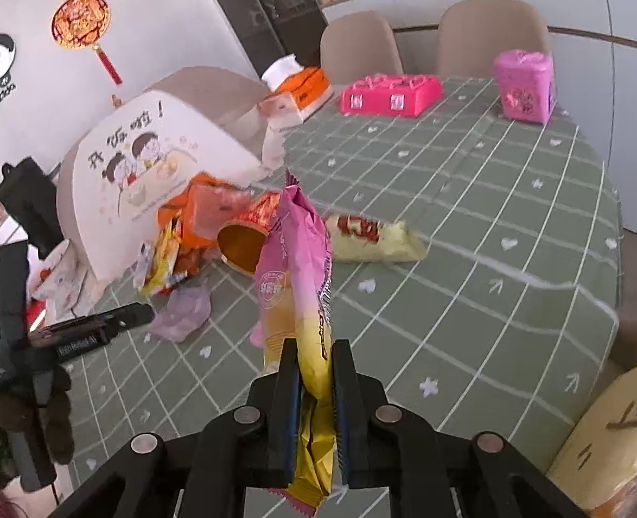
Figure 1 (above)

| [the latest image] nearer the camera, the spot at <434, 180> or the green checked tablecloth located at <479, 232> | the green checked tablecloth located at <479, 232> |
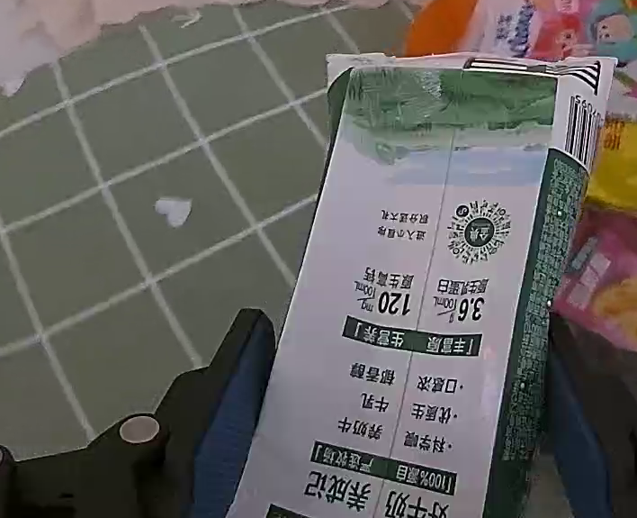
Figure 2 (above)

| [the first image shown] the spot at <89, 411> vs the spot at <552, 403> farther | the spot at <89, 411> |
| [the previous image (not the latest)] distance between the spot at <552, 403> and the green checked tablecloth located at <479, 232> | 172 millimetres |
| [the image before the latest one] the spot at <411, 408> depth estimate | 207 millimetres |
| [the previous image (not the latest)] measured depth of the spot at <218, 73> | 686 millimetres |
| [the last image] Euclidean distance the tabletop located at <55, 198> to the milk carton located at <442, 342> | 182 millimetres |
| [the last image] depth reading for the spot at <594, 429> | 75 millimetres |
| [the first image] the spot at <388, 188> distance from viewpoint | 384 millimetres |
